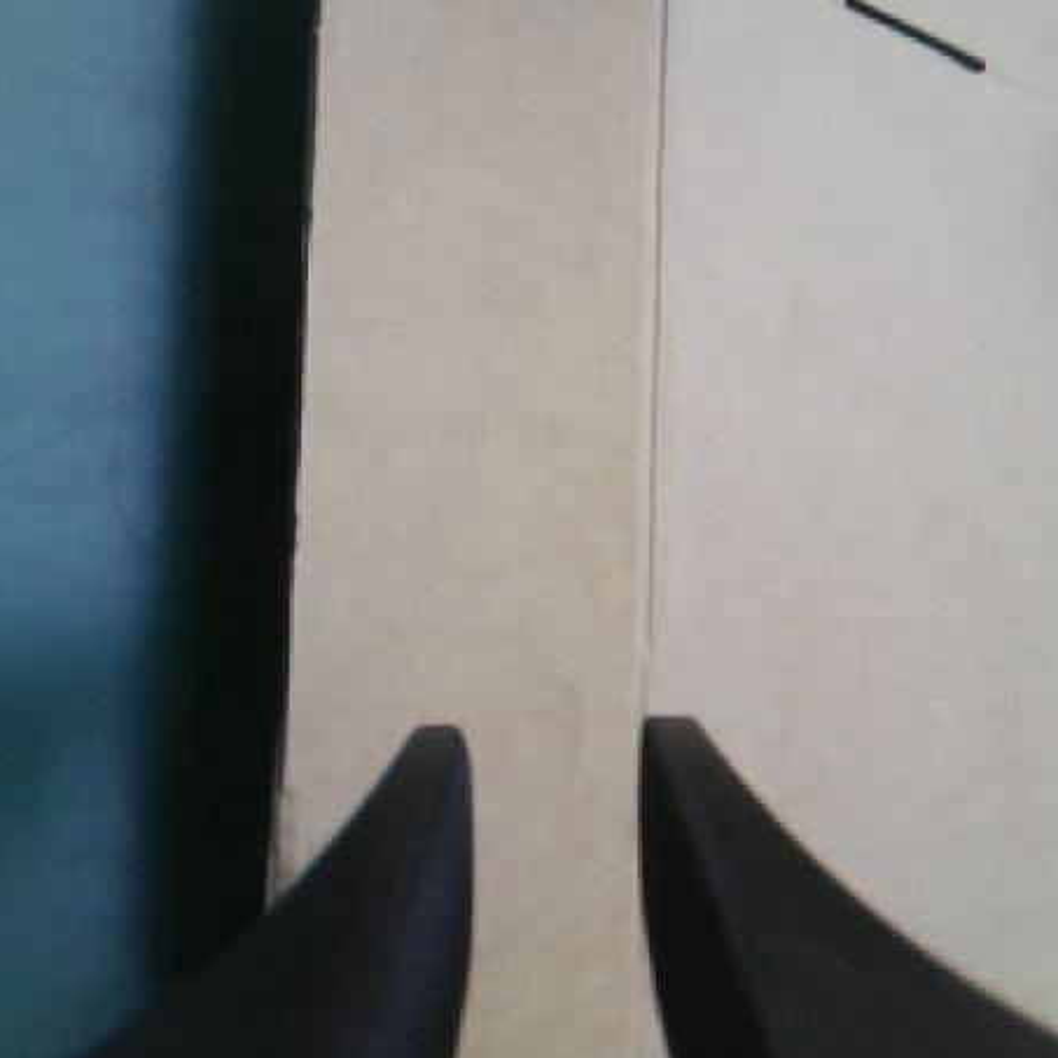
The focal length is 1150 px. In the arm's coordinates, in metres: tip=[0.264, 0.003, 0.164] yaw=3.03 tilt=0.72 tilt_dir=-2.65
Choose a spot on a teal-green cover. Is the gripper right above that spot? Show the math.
Teal-green cover: pixel (19, 468)
Where the gripper would land: (221, 703)
Gap right in the picture ~ -0.032 m
Gap up in the picture ~ 0.041 m
Picture right, in the arm's axes = (cos(yaw), sin(yaw)) = (cos(3.03), sin(3.03)) = (-0.994, 0.111)
Picture up, in the arm's axes = (-sin(yaw), cos(yaw)) = (-0.111, -0.994)
Move = gap right * picture right + gap up * picture up = -0.032 * (-0.994, 0.111) + 0.041 * (-0.111, -0.994) = (0.027, -0.044) m
Goal = tip + move = (0.264, 0.003) + (0.027, -0.044) = (0.291, -0.041) m
Length of the move = sqrt(0.027**2 + (-0.044)**2) = 0.052 m
Lined up (within 0.02 m)? 0.052 >= 0.02, so no
